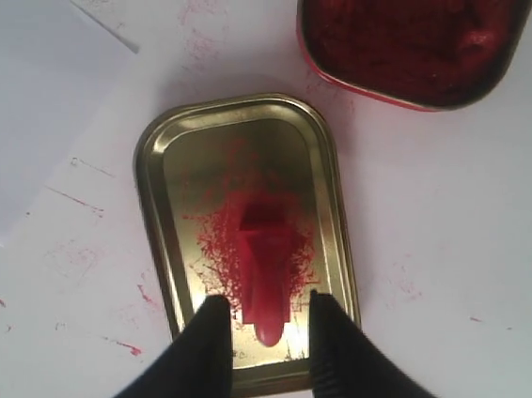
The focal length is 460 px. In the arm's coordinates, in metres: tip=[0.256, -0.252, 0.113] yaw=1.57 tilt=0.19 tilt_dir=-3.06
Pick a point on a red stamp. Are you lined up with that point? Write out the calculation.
Red stamp: at (266, 271)
Spot straight below the gripper: (269, 256)
Gap right in the picture: about -0.001 m
Gap up in the picture: about -0.005 m
Picture right, in the arm's axes = (cos(yaw), sin(yaw)) = (cos(1.57), sin(1.57)) = (0.001, 1.000)
Picture up, in the arm's axes = (-sin(yaw), cos(yaw)) = (-1.000, 0.001)
Move = gap right * picture right + gap up * picture up = -0.001 * (0.001, 1.000) + (-0.005) * (-1.000, 0.001) = (0.005, -0.001) m
Target = tip + move = (0.256, -0.252) + (0.005, -0.001) = (0.261, -0.253) m
Distance to move = sqrt(0.005^2 + (-0.001)^2) = 0.005 m
Lined up (within 0.02 m)? 0.005 < 0.02, so yes
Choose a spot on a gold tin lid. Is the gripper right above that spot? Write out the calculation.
Gold tin lid: at (151, 188)
Spot straight below the gripper: (269, 256)
Gap right in the picture: about -0.051 m
Gap up in the picture: about 0.024 m
Picture right, in the arm's axes = (cos(yaw), sin(yaw)) = (cos(1.57), sin(1.57)) = (0.001, 1.000)
Picture up, in the arm's axes = (-sin(yaw), cos(yaw)) = (-1.000, 0.001)
Move = gap right * picture right + gap up * picture up = -0.051 * (0.001, 1.000) + 0.024 * (-1.000, 0.001) = (-0.024, -0.051) m
Target = tip + move = (0.256, -0.252) + (-0.024, -0.051) = (0.232, -0.303) m
Distance to move = sqrt((-0.024)^2 + (-0.051)^2) = 0.056 m
Lined up (within 0.02 m)? 0.056 >= 0.02, so no
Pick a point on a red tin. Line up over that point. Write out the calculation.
Red tin: at (405, 46)
Spot straight below the gripper: (269, 256)
Gap right in the picture: about 0.053 m
Gap up in the picture: about 0.081 m
Picture right, in the arm's axes = (cos(yaw), sin(yaw)) = (cos(1.57), sin(1.57)) = (0.001, 1.000)
Picture up, in the arm's axes = (-sin(yaw), cos(yaw)) = (-1.000, 0.001)
Move = gap right * picture right + gap up * picture up = 0.053 * (0.001, 1.000) + 0.081 * (-1.000, 0.001) = (-0.081, 0.053) m
Target = tip + move = (0.256, -0.252) + (-0.081, 0.053) = (0.175, -0.199) m
Distance to move = sqrt((-0.081)^2 + 0.053^2) = 0.097 m
Lined up before moving (within 0.02 m)? 0.097 >= 0.02, so no
